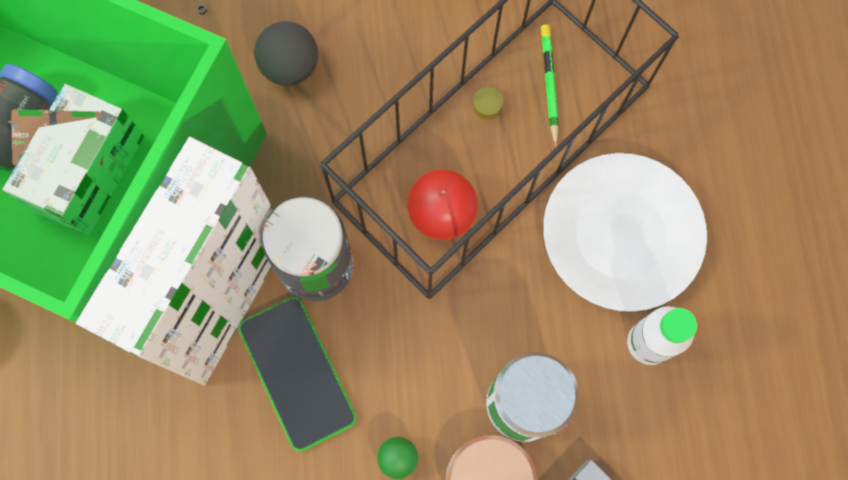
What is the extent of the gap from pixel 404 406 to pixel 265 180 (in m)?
0.276

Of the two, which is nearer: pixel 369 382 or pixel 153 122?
pixel 369 382

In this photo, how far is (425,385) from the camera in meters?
0.923

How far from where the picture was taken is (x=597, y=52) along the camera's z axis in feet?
3.328

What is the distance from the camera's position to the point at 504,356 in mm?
931

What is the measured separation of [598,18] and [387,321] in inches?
16.07

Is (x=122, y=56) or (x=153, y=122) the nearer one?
(x=122, y=56)

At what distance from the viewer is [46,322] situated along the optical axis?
93.6cm

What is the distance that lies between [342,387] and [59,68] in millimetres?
463

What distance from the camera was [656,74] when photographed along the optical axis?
3.309 feet

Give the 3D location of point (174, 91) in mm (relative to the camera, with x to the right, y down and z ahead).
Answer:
(-256, -152, 954)

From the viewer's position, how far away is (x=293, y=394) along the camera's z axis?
0.912m

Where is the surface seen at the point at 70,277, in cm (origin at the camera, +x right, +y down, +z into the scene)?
(-35.9, 3.8, 94.5)

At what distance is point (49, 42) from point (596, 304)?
639 millimetres

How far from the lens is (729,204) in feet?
3.190

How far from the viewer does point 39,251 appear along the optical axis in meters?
0.952

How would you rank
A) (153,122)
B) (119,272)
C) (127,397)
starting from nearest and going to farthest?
(119,272), (127,397), (153,122)
